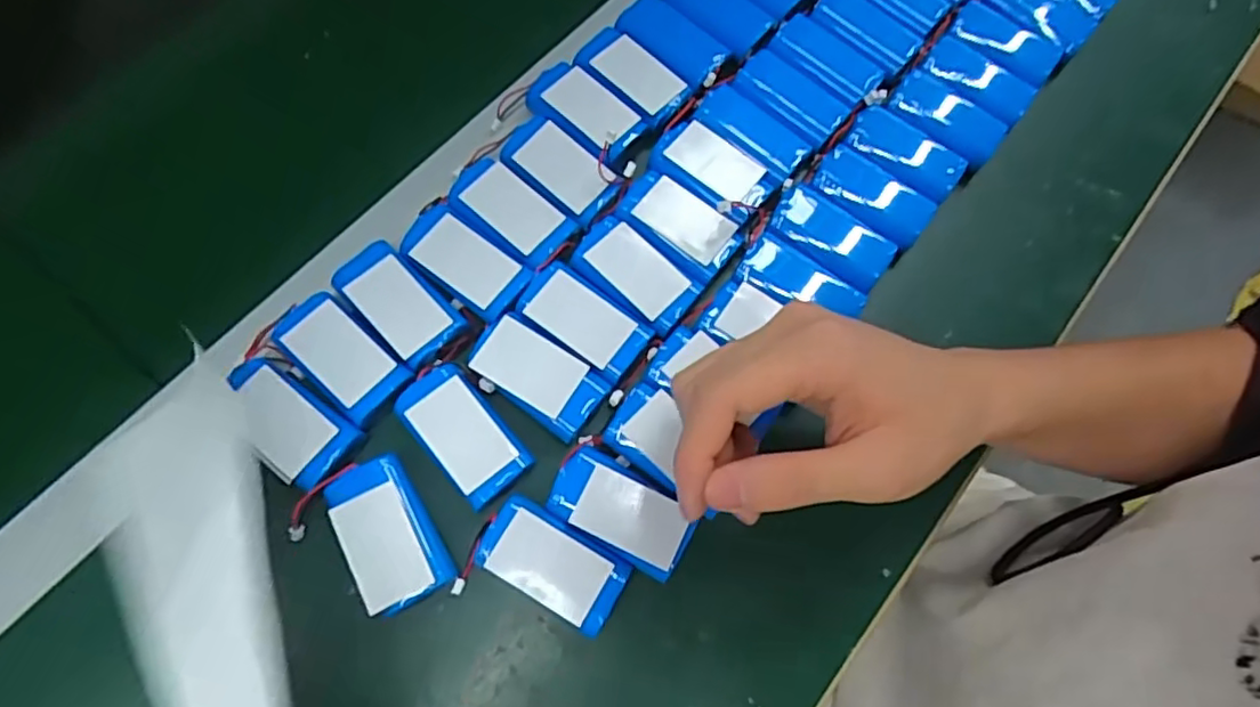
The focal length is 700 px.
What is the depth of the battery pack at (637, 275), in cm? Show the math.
Edge pixels: (586, 233), (685, 314)
True size ≈ 6.6 cm
Apparent size = √((685 - 586)² + (314 - 233)²) = 128 px
Distance from the camera = focal length · true size / apparent size = 700 · 6.6 / 128 = 36.1 cm
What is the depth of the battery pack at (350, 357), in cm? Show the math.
Edge pixels: (290, 310), (385, 401)
True size ≈ 6.4 cm
Apparent size = √((385 - 290)² + (401 - 310)²) = 132 px
Distance from the camera = focal length · true size / apparent size = 700 · 6.4 / 132 = 33.9 cm
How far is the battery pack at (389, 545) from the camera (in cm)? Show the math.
Edge pixels: (356, 465), (415, 602)
True size ≈ 6.9 cm
Apparent size = √((415 - 356)² + (602 - 465)²) = 149 px
Distance from the camera = focal length · true size / apparent size = 700 · 6.9 / 149 = 32.4 cm
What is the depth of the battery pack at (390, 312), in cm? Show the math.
Edge pixels: (354, 256), (441, 349)
True size ≈ 6.3 cm
Apparent size = √((441 - 354)² + (349 - 256)²) = 127 px
Distance from the camera = focal length · true size / apparent size = 700 · 6.3 / 127 = 34.7 cm
